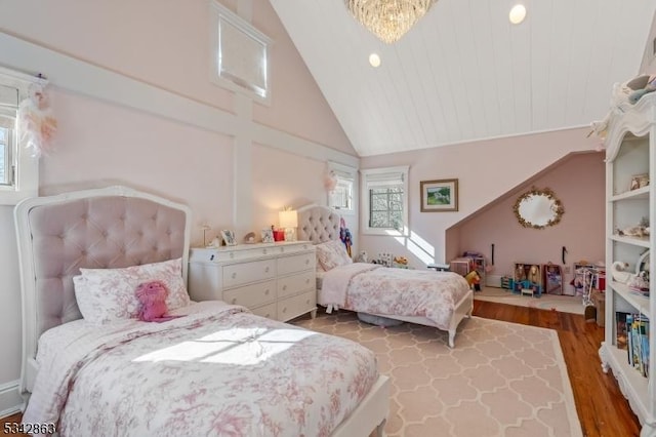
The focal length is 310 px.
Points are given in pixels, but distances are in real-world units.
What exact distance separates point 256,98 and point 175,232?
1.92m

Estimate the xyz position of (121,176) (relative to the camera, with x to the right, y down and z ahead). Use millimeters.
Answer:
(-1712, -344, 2557)

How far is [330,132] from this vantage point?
17.0 ft

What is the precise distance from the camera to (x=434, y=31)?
3650mm

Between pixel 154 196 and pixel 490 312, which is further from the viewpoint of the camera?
pixel 490 312

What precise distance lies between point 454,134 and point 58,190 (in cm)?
491

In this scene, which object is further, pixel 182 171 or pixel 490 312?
pixel 490 312

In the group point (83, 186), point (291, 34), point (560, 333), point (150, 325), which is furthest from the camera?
point (291, 34)

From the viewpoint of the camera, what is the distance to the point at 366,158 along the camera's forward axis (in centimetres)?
588

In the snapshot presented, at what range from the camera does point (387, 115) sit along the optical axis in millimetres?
4949

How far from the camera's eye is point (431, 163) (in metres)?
5.23

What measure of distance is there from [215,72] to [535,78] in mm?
3814

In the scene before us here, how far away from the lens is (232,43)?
11.4 ft

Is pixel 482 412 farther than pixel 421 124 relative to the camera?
No

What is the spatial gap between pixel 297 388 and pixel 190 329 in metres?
1.00

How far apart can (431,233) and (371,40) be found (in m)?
3.06

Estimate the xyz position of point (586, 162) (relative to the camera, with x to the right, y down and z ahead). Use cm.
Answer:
(442, -95, 527)

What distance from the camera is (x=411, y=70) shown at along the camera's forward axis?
4160 millimetres

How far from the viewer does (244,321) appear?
82.6 inches

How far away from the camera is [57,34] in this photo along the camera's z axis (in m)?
2.20

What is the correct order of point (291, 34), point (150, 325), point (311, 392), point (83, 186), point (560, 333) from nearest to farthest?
point (311, 392), point (150, 325), point (83, 186), point (560, 333), point (291, 34)

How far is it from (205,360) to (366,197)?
15.4 ft

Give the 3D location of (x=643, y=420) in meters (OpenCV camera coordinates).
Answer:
(1.89, 1.21, 1.85)
